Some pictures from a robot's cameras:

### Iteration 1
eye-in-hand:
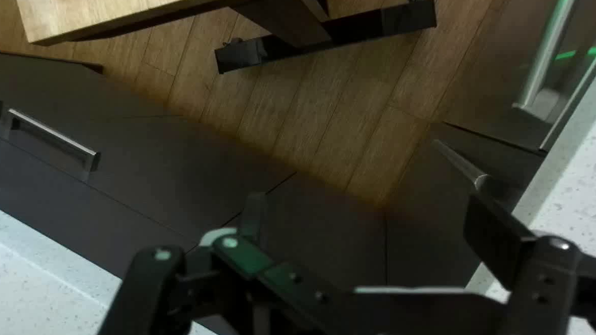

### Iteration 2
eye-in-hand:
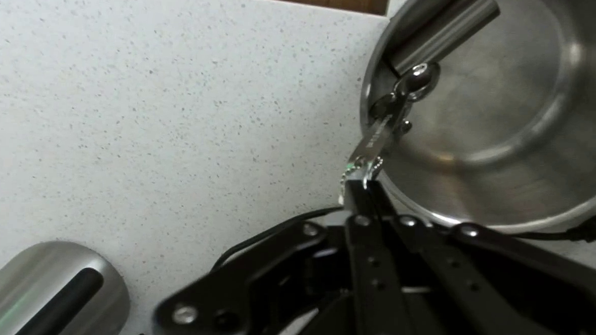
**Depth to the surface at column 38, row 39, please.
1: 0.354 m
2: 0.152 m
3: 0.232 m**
1

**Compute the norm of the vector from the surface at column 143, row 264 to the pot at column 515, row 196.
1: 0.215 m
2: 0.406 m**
2

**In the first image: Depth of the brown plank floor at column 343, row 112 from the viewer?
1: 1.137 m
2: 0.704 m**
1

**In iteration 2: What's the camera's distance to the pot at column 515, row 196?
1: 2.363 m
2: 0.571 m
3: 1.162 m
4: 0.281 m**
4

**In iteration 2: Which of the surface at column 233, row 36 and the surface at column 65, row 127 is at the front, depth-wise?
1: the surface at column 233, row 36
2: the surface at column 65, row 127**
1

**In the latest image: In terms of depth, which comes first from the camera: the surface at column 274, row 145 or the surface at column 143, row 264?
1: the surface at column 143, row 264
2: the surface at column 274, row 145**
2

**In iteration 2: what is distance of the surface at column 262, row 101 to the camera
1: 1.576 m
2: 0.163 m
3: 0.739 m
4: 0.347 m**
4

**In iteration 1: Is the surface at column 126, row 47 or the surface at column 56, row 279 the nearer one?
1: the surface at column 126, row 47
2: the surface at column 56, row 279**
2

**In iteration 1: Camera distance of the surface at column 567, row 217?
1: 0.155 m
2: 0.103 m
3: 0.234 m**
3

